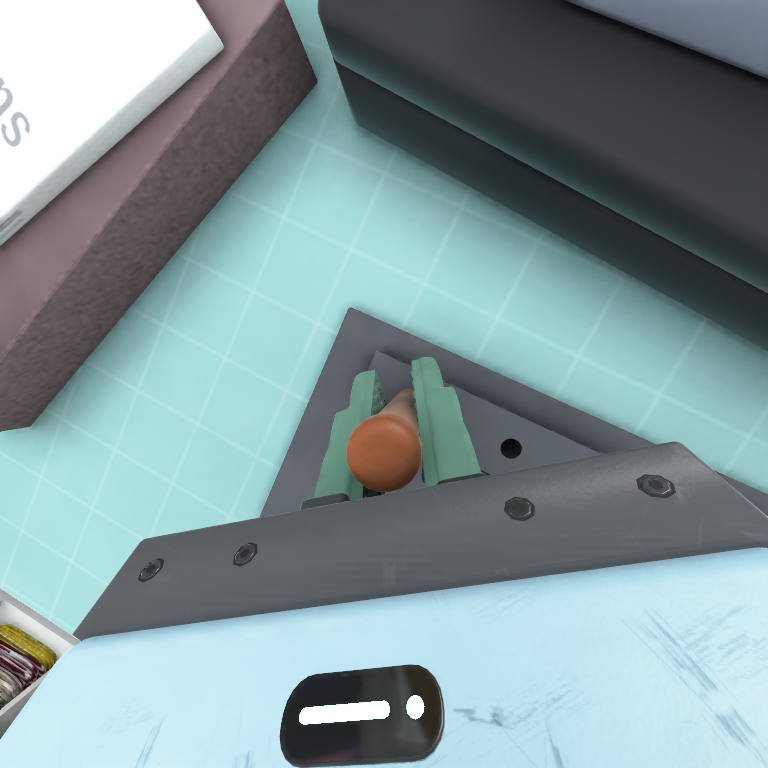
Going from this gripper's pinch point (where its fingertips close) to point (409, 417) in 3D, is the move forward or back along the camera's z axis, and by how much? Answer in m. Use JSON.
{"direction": "back", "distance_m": 0.052}

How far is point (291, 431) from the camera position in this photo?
0.225 metres

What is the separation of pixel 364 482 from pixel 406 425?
17 mm

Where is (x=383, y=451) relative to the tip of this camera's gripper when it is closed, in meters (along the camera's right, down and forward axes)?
(-0.007, 0.016, -0.073)

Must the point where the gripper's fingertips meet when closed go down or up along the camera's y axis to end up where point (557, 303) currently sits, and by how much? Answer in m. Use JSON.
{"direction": "up", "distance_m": 0.047}

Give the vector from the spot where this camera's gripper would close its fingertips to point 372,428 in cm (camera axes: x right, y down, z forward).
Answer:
(-1.0, 1.1, -7.3)

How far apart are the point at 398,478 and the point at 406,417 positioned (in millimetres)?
23

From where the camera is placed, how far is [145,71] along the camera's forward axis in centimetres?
15.6

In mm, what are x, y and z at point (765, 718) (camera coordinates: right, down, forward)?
(34, 30, 30)

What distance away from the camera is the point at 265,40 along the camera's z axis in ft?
0.544

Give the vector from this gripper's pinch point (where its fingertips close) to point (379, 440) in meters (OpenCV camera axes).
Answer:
(-0.008, 0.014, -0.073)

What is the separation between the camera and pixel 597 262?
0.190 metres

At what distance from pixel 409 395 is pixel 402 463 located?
0.233 feet

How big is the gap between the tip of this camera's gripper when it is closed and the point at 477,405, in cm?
5.6

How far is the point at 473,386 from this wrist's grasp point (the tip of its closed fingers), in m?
0.066

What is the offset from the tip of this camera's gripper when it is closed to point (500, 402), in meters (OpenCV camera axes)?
(0.062, 0.011, 0.045)

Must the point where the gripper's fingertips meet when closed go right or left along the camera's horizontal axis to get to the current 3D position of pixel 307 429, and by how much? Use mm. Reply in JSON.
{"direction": "left", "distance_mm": 56}

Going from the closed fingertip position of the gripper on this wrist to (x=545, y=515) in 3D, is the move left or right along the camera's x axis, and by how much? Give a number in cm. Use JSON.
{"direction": "right", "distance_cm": 1.9}

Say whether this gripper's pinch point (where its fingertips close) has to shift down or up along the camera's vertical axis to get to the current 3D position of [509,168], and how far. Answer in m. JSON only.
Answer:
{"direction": "up", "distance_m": 0.101}

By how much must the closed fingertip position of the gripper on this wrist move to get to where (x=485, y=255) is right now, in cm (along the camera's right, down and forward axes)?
(5.3, -7.6, 4.6)
